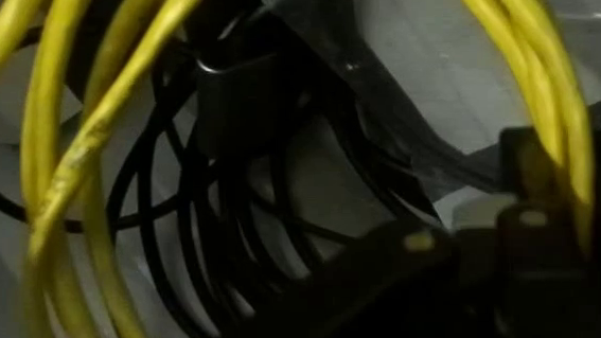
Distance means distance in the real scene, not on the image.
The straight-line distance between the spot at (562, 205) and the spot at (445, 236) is 3.4 cm.
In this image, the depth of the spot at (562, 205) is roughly 14.0 cm.
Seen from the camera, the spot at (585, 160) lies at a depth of 14.6 cm.
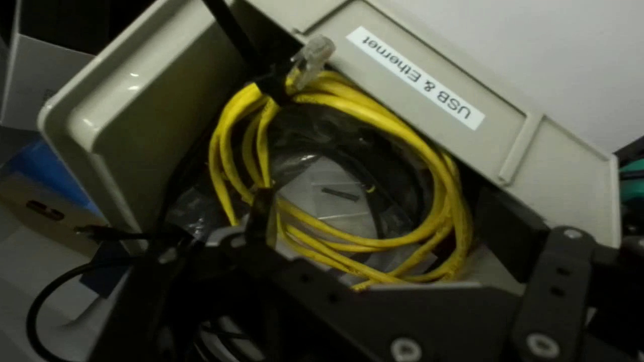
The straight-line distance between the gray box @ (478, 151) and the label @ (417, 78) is 4.1 cm.
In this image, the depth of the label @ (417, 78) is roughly 16.3 cm.
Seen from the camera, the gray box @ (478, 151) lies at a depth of 15.7 cm.
